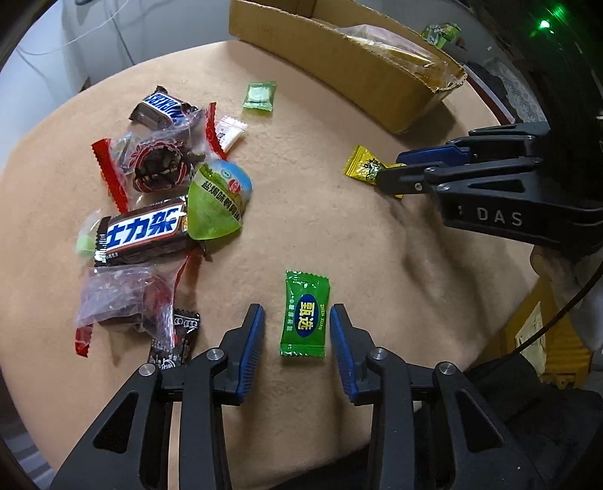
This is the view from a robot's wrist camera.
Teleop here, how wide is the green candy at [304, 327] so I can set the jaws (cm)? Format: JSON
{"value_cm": 2.2}
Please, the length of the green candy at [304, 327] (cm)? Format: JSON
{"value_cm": 4.5}
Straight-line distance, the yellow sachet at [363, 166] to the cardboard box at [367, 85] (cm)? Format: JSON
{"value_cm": 7.6}
